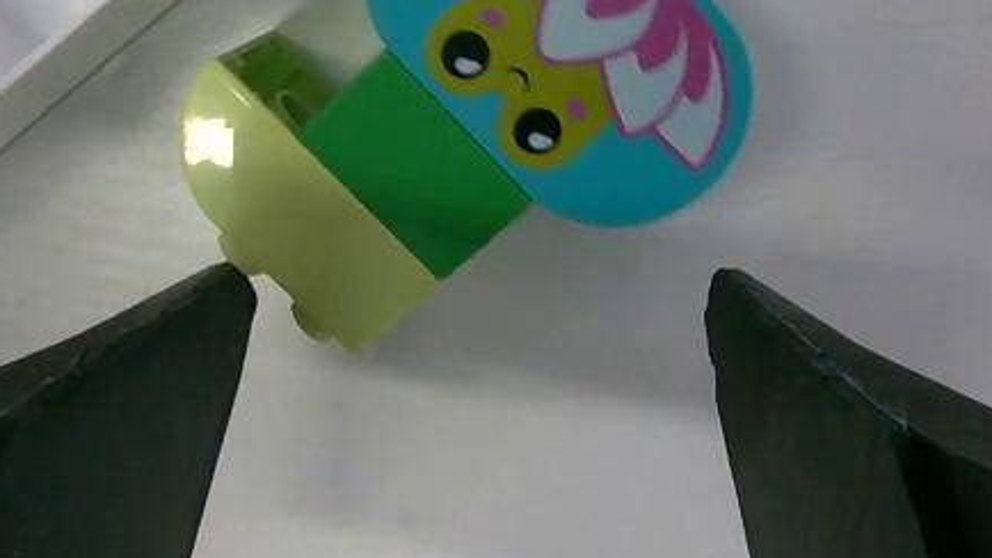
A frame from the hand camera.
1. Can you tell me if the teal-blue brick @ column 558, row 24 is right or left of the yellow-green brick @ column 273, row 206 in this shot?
Right.
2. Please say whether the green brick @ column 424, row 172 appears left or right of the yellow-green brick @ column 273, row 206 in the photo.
Right.
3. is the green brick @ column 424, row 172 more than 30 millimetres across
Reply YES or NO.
NO.
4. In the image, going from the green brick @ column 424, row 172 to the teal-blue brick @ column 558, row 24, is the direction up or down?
Up.
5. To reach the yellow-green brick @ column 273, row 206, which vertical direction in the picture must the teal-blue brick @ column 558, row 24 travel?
Down.
